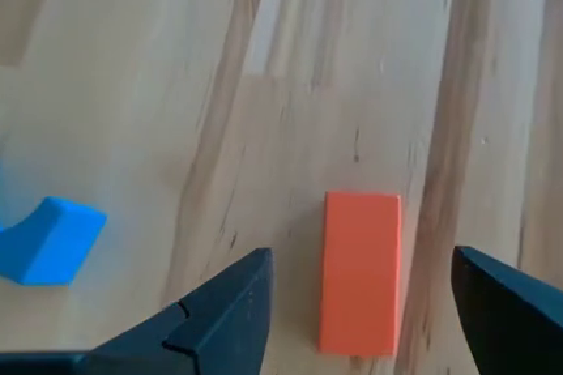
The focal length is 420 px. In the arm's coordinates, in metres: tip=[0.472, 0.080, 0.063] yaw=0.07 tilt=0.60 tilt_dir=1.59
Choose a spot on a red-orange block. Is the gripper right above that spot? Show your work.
Red-orange block: pixel (361, 271)
Spot straight below the gripper: (350, 273)
Offset right in the image ~ 0.004 m
Offset up in the image ~ 0.001 m
Image right, in the arm's axes = (cos(yaw), sin(yaw)) = (cos(0.07), sin(0.07)) = (0.998, 0.070)
Image up, in the arm's axes = (-sin(yaw), cos(yaw)) = (-0.070, 0.998)
Move = offset right * image right + offset up * image up = 0.004 * (0.998, 0.070) + 0.001 * (-0.070, 0.998) = (0.004, 0.001) m
New position = tip + move = (0.472, 0.080) + (0.004, 0.001) = (0.476, 0.081) m
Distance to move = sqrt(0.004**2 + 0.001**2) = 0.004 m
Lined up (within 0.02 m)? 0.004 < 0.02, so yes
